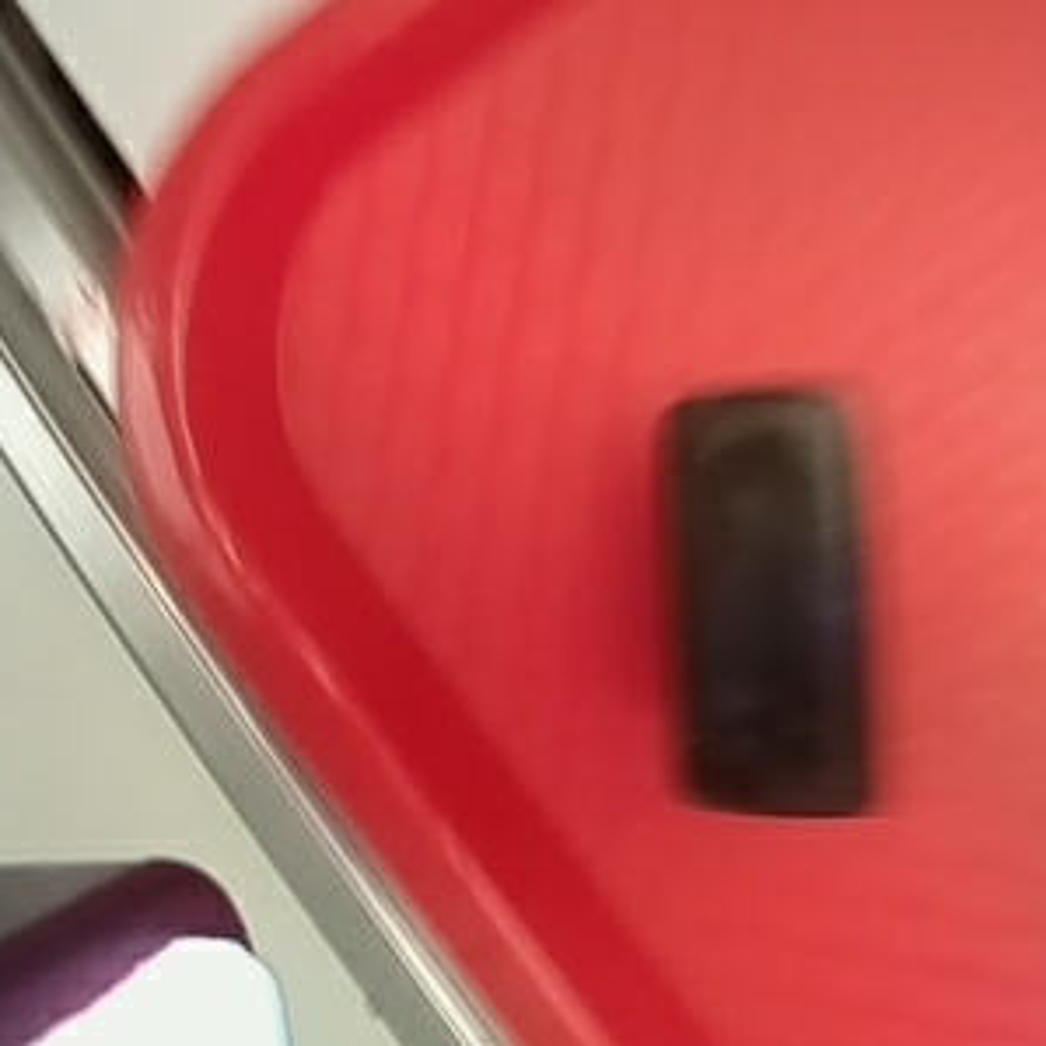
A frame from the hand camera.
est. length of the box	6cm
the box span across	3cm
